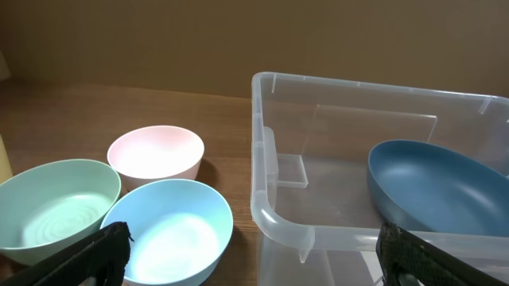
<question>camera to the container at pixel (324, 118) distance pls
Measure in cm. No need to be exact. Leave out the unit.</question>
<answer>39</answer>
<question>How far is the green bowl at pixel (59, 198) in front of your fingers, counting only the gripper's forward direction in cm? No need to be exact. Leave out the unit.</question>
<answer>17</answer>
<question>The light blue bowl at pixel (176, 211) — how far ahead of the fingertips along the approach axis in cm? No need to be exact. Leave out the unit.</question>
<answer>16</answer>
